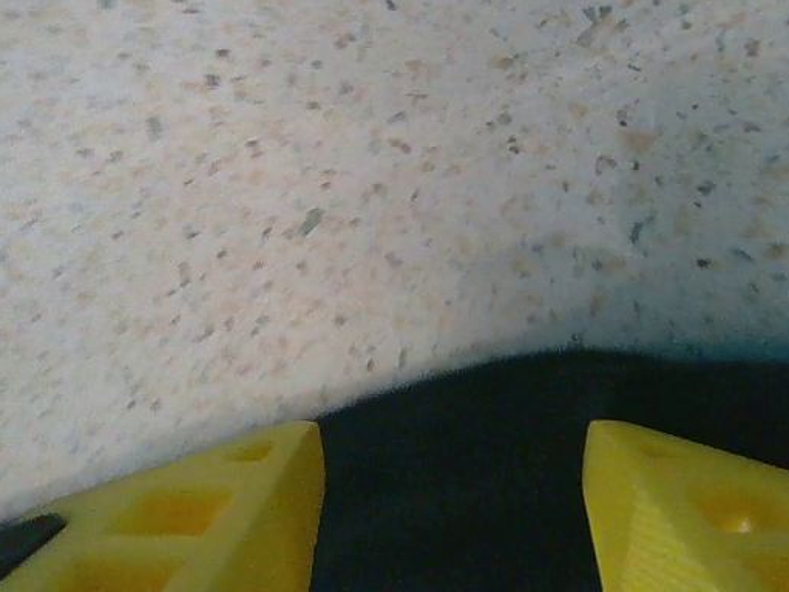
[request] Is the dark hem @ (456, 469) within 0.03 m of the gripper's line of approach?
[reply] yes
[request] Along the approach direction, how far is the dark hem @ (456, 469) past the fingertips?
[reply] 1.4 cm
